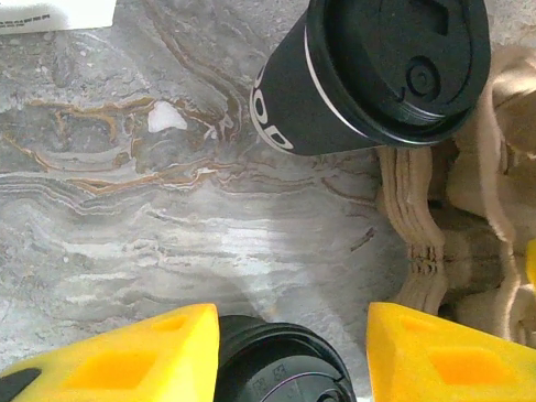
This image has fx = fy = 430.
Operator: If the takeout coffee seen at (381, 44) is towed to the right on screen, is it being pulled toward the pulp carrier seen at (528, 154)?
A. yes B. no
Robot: A
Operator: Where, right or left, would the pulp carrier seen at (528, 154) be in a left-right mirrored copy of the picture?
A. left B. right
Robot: A
